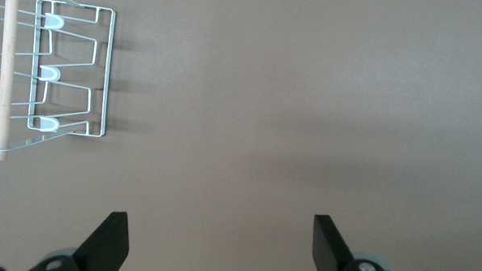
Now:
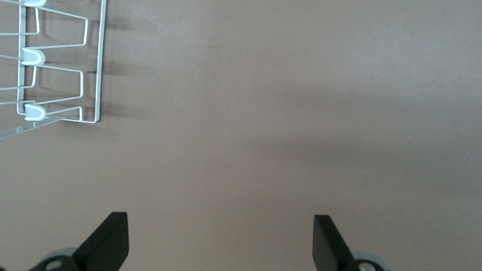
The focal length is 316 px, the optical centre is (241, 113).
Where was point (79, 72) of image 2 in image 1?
[87, 89]
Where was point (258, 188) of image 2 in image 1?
[254, 199]
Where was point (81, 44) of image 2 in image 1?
[90, 63]
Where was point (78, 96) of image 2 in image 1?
[85, 111]
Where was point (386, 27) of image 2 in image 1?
[371, 47]
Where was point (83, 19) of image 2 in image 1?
[93, 41]
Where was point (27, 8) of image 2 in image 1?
[41, 30]
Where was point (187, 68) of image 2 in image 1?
[187, 85]
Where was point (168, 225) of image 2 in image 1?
[167, 236]
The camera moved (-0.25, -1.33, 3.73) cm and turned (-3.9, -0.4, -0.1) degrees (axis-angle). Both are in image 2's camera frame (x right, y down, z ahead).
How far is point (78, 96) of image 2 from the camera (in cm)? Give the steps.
In image 1: (85, 111)
Lens distortion: small
Without the rotation = (85, 111) rotated by (3.9, 0.4, 0.1) degrees = (87, 89)
Disparity in x = 87 − 78 = 9 px, too small to triangulate
Depth ≈ 52.1 cm
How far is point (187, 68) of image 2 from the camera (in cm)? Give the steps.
In image 1: (187, 85)
Lens distortion: small
Without the rotation = (187, 85) rotated by (3.9, 0.4, 0.1) degrees = (189, 63)
Disparity in y = 63 − 68 = -5 px, too small to triangulate
Depth ≈ 52.1 cm
